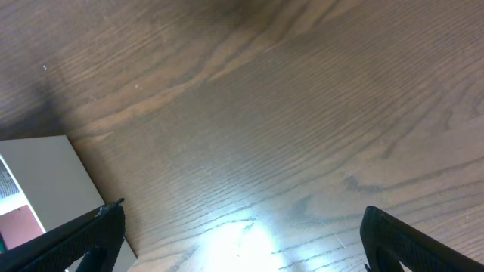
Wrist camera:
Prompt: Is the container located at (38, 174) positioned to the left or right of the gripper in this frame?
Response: left

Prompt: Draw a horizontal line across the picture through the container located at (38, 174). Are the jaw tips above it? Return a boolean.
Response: False

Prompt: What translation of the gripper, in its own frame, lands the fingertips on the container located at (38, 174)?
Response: 21.0 centimetres to the left, 7.0 centimetres down and 13.9 centimetres forward

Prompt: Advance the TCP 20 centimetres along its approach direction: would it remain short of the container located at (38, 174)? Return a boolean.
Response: False

